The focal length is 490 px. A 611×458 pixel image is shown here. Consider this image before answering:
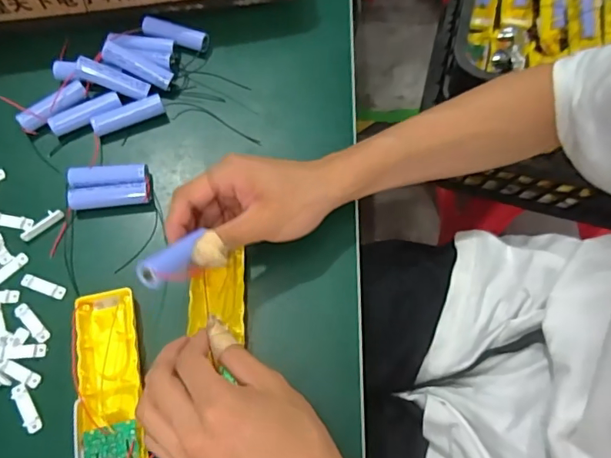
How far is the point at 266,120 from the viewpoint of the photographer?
46.1 centimetres

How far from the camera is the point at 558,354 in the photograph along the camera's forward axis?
0.393m

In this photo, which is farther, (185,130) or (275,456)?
(185,130)

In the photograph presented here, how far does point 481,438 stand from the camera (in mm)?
419

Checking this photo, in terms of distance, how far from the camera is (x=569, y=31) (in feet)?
2.248

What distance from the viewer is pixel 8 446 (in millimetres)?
354

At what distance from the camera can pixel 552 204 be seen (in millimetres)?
738

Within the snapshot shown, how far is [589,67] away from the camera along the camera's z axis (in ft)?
1.293

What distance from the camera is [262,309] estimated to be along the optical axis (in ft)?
1.289

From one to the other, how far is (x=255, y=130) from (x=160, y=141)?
8.9 centimetres

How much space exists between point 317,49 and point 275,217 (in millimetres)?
227

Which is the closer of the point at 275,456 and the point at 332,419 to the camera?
the point at 275,456

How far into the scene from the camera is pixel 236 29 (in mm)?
503

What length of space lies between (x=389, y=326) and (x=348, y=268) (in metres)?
0.068

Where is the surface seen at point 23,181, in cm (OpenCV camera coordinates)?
(-24.9, -4.2, 43.3)

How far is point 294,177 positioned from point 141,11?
0.264 m

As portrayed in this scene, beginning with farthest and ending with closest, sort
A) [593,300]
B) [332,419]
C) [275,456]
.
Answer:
[593,300] > [332,419] > [275,456]

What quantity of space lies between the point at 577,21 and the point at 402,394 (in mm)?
580

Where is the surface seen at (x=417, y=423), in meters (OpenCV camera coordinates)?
(0.102, 0.177, 0.447)

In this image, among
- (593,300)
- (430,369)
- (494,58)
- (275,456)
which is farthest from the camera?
(494,58)

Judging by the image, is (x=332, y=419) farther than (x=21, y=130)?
No

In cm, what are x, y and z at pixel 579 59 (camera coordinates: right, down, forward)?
(23.0, -14.2, 41.1)

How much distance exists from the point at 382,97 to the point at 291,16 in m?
0.883
